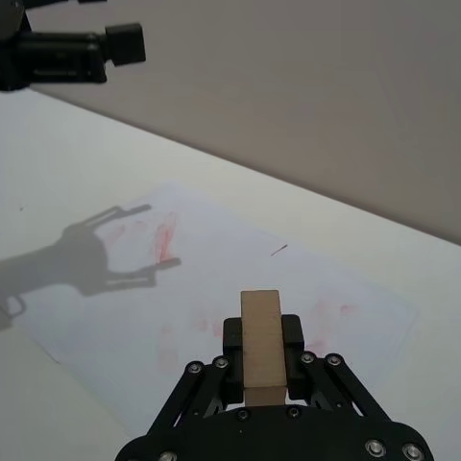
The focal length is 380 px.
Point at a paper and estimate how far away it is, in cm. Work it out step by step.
Location: (128, 302)
Endpoints: (130, 435), (243, 222)
Size in the image = sqrt((243 - 130)^2 + (435 - 222)^2) = 241 px
Actual size: about 20.8 cm
Distance = focal length * actual size / size in the image = 380 * 20.8 / 241 = 32.8 cm
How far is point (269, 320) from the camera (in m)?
0.162
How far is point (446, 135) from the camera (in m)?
0.357
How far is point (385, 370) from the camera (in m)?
0.276
